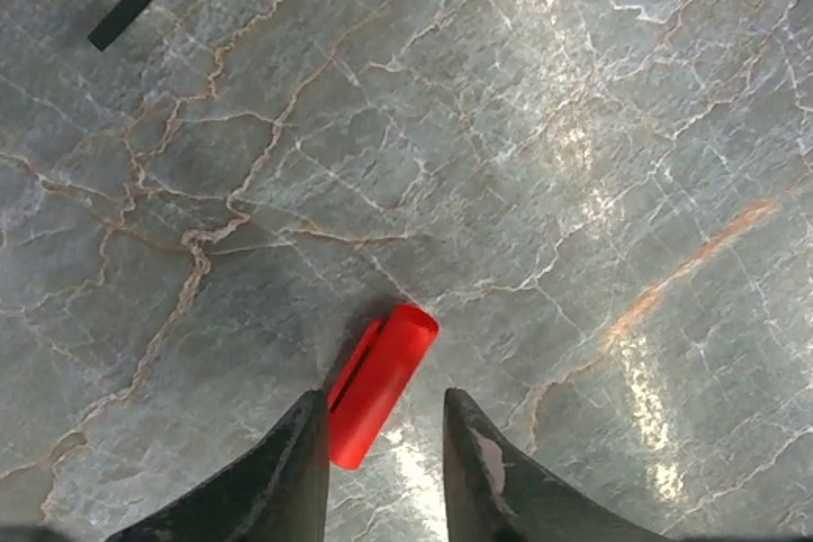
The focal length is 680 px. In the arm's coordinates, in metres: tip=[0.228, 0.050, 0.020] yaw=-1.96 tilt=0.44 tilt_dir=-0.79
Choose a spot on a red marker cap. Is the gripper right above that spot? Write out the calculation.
Red marker cap: at (394, 344)
Spot straight below the gripper: (379, 389)
Error right in the image ≈ 0.004 m
Error up in the image ≈ 0.011 m
Image right, in the arm's axes = (cos(yaw), sin(yaw)) = (cos(-1.96), sin(-1.96)) = (-0.379, -0.925)
Image up, in the arm's axes = (-sin(yaw), cos(yaw)) = (0.925, -0.379)
Move = error right * image right + error up * image up = 0.004 * (-0.379, -0.925) + 0.011 * (0.925, -0.379) = (0.009, -0.008) m
New position = tip + move = (0.228, 0.050) + (0.009, -0.008) = (0.237, 0.042) m
Length of the move = sqrt(0.009^2 + (-0.008)^2) = 0.012 m
Lined up (within 0.02 m)? 0.012 < 0.02, so yes
